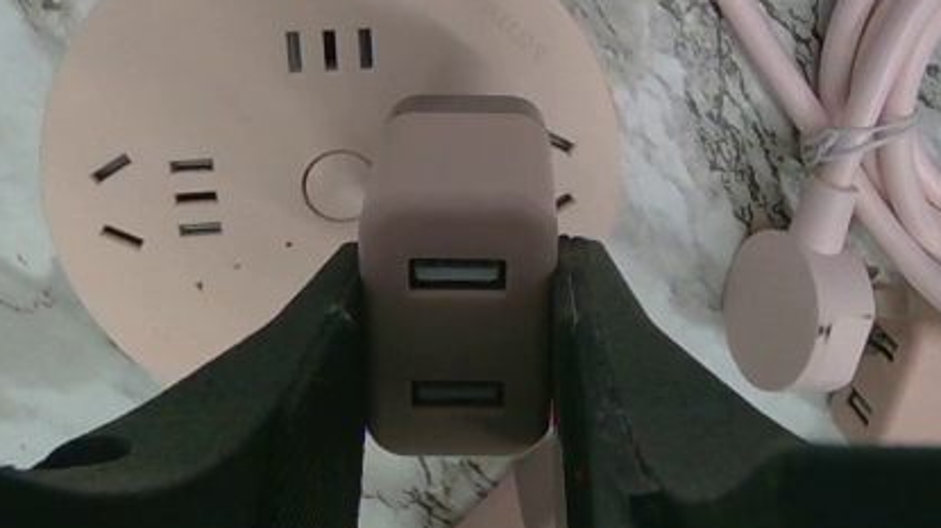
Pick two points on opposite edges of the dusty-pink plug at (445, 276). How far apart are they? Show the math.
Actual span ≈ 2.4 cm
Edge pixels: (363, 276), (552, 276)
Span in the image = 552 − 363 = 189 px
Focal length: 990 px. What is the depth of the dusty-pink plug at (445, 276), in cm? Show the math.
Depth = focal length × actual span / span in the image = 990 × 2.4 / 189 = 12.6 cm
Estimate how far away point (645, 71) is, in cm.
21.8
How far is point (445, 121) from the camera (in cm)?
14.3
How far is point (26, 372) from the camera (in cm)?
22.0
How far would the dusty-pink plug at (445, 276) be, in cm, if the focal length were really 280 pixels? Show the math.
Depth = focal length × actual span / span in the image = 280 × 2.4 / 189 = 3.6 cm
